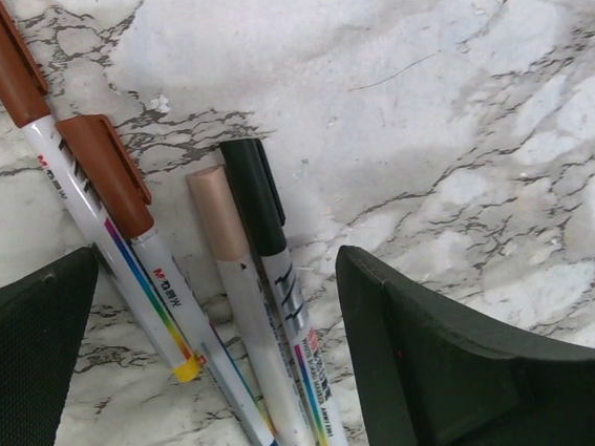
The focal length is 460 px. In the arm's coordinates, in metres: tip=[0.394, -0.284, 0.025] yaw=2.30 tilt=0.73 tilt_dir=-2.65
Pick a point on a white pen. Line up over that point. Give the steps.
White pen: pixel (226, 236)
Where the gripper would land: (212, 251)
Gap right in the picture: about 0.005 m
Gap up in the picture: about 0.005 m
Picture right, in the arm's axes = (cos(yaw), sin(yaw)) = (cos(2.30), sin(2.30)) = (-0.666, 0.746)
Picture up, in the arm's axes = (-sin(yaw), cos(yaw)) = (-0.746, -0.666)
Move = gap right * picture right + gap up * picture up = 0.005 * (-0.666, 0.746) + 0.005 * (-0.746, -0.666) = (-0.007, 0.000) m
Target = tip + move = (0.394, -0.284) + (-0.007, 0.000) = (0.387, -0.284) m
Distance to move = sqrt((-0.007)^2 + 0.000^2) = 0.007 m
Already lined up (within 0.02 m)? 0.007 < 0.02, so yes
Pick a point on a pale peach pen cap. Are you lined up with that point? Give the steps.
Pale peach pen cap: pixel (207, 183)
Where the gripper would land: (212, 251)
Gap right in the picture: about -0.002 m
Gap up in the picture: about 0.023 m
Picture right, in the arm's axes = (cos(yaw), sin(yaw)) = (cos(2.30), sin(2.30)) = (-0.666, 0.746)
Picture up, in the arm's axes = (-sin(yaw), cos(yaw)) = (-0.746, -0.666)
Move = gap right * picture right + gap up * picture up = -0.002 * (-0.666, 0.746) + 0.023 * (-0.746, -0.666) = (-0.016, -0.017) m
Target = tip + move = (0.394, -0.284) + (-0.016, -0.017) = (0.378, -0.301) m
Distance to move = sqrt((-0.016)^2 + (-0.017)^2) = 0.023 m
Lined up (within 0.02 m)? 0.023 >= 0.02, so no
